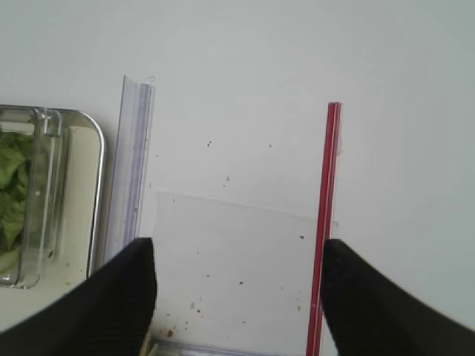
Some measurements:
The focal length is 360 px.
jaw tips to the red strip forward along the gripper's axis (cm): 18.3
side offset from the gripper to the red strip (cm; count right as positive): 7.6
